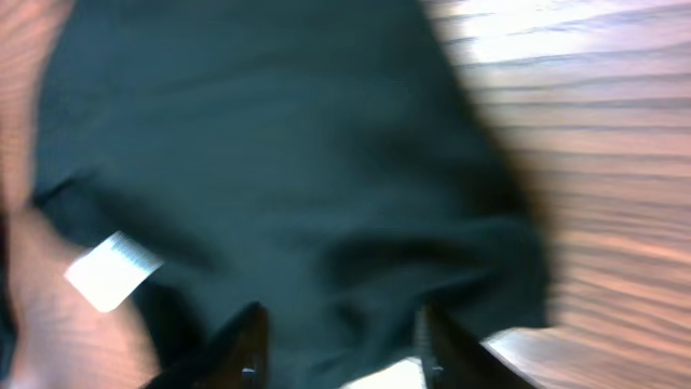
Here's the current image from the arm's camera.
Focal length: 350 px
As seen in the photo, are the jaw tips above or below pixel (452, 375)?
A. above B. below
A.
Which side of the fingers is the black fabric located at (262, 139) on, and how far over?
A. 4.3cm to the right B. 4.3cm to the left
B.
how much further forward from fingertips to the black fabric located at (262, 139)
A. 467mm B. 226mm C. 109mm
C.
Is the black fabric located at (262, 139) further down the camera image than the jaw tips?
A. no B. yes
A.
